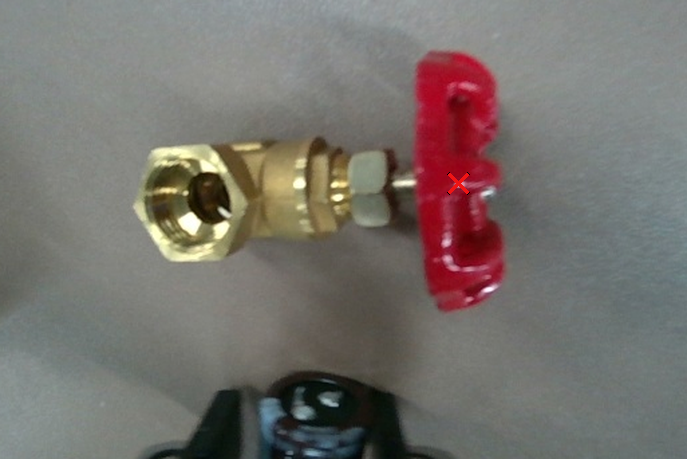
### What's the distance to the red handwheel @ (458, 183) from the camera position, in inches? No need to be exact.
3

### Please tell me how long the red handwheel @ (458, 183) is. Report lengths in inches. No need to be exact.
2

